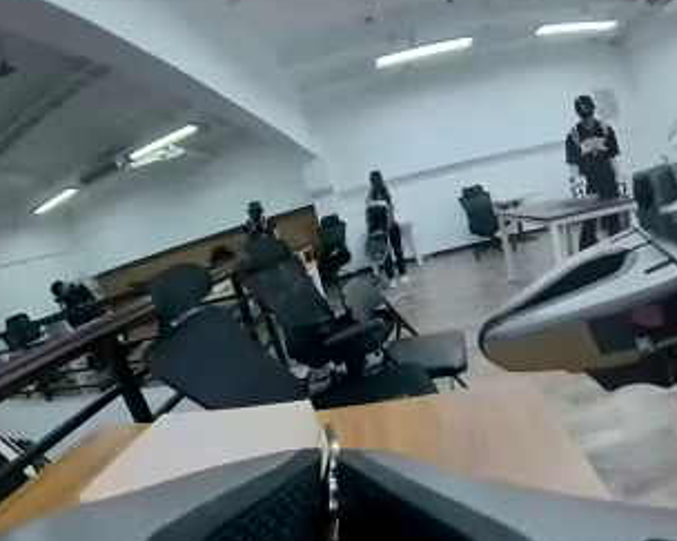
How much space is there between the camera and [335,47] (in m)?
4.201

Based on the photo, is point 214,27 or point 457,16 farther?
point 457,16

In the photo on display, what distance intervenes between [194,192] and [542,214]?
5123mm

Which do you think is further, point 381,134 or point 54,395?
point 381,134

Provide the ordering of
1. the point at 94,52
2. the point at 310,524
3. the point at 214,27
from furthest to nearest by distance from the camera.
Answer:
the point at 214,27, the point at 94,52, the point at 310,524

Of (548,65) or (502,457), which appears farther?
(548,65)

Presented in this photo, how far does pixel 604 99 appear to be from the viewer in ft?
14.451

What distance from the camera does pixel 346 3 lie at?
10.970 feet

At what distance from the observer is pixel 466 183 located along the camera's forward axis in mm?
5106

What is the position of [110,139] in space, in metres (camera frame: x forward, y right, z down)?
(4.404, -3.473, -2.061)

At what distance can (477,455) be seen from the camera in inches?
15.64

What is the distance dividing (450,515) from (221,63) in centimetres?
288.6

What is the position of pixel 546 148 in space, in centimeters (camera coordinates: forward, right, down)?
(476.4, 329.9, -196.7)

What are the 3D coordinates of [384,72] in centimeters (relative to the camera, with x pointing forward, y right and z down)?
(491.2, 73.0, -313.5)

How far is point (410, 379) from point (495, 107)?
5.160 m

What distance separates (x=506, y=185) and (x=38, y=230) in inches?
312.32

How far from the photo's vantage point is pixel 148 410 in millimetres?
1011

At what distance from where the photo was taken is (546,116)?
15.314ft

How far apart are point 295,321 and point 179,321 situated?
87.4 centimetres

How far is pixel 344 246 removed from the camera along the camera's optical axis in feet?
17.667

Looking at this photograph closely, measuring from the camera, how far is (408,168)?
5.209 metres

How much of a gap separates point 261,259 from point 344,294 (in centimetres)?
82.4

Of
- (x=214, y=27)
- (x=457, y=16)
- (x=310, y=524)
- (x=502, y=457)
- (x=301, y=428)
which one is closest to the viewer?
(x=310, y=524)
